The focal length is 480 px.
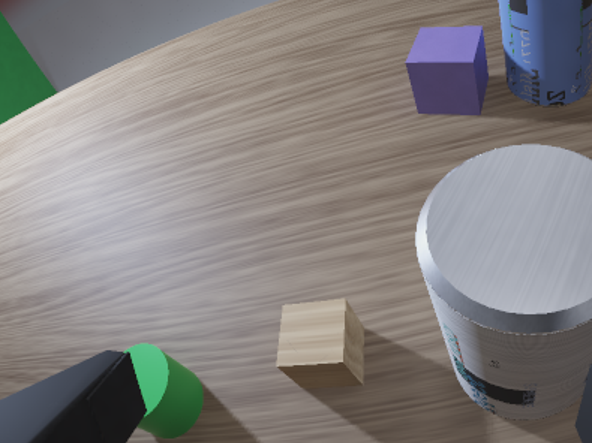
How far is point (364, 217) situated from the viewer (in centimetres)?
30.5

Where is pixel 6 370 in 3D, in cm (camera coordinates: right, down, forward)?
(-25.2, 12.3, 35.3)

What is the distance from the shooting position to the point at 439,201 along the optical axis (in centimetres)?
15.2

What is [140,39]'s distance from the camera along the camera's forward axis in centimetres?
255.2

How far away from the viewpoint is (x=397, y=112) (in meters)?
0.357

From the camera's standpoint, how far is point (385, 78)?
391 mm

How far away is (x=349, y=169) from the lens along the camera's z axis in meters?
0.337

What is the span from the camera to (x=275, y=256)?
31.4cm

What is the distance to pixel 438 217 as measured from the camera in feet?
0.487

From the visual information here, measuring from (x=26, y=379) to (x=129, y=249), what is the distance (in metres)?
0.139

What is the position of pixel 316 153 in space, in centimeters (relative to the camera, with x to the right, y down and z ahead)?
(1.5, -5.1, 36.1)

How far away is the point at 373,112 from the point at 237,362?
0.213m
